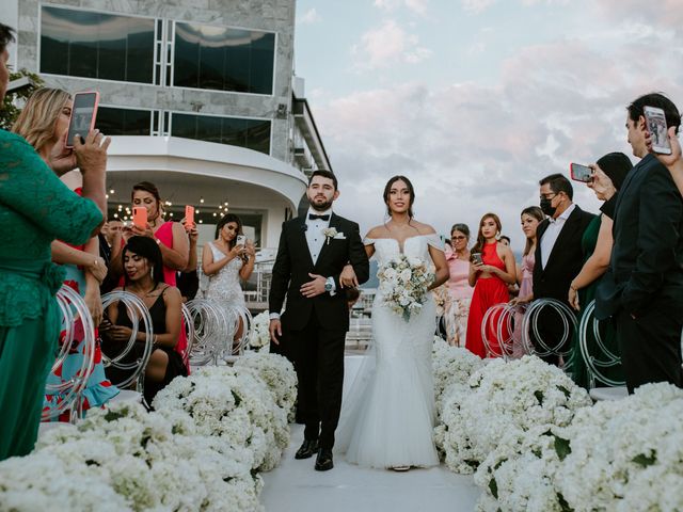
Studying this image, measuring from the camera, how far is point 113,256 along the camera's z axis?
17.0ft

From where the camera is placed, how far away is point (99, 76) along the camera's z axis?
28953mm

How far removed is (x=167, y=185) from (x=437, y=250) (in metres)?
24.5

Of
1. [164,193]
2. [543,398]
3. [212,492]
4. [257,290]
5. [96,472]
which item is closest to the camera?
[96,472]

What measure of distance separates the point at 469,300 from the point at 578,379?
5.80 metres

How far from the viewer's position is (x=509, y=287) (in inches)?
338

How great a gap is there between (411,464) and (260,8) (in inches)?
1139

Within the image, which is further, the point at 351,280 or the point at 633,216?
the point at 351,280

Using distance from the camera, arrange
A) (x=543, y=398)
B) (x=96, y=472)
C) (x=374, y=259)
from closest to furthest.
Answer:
(x=96, y=472) → (x=543, y=398) → (x=374, y=259)

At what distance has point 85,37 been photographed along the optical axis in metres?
28.6

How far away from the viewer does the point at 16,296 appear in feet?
7.06

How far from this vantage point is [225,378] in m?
4.39

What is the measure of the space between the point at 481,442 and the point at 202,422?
1.87 meters

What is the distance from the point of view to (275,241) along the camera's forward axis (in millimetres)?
31422

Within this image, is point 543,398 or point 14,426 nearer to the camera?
point 14,426

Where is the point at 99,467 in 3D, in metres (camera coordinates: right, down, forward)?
(-0.75, 0.66, 1.91)

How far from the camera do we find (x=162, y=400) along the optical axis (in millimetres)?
4023

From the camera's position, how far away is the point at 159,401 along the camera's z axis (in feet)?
13.2

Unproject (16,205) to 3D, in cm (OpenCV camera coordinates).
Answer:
(-111, -17, 210)

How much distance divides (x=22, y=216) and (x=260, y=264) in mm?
21617

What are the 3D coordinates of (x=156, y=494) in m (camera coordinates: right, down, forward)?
(-0.62, 0.79, 2.04)

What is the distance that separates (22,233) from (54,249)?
1098 millimetres

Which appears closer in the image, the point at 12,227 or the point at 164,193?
the point at 12,227
